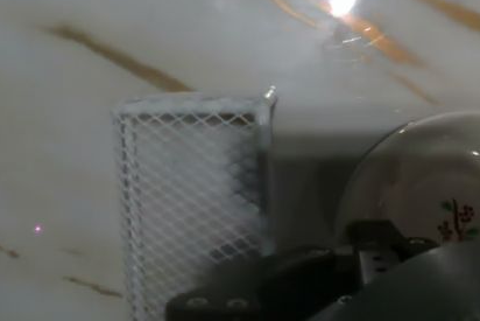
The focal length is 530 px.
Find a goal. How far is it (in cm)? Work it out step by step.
Location: (193, 197)
Opposite edges: (121, 209), (263, 201)
Span in the image = √((263 - 121)² + (209 - 201)²) = 142 px
Real span ≈ 6.1 cm
Distance = focal length · real span / span in the image = 530 · 6.1 / 142 = 22.8 cm
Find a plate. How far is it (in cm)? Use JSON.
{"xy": [468, 197], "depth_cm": 20.9}
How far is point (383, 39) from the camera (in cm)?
21.8
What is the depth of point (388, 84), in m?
0.220
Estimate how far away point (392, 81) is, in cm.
22.0
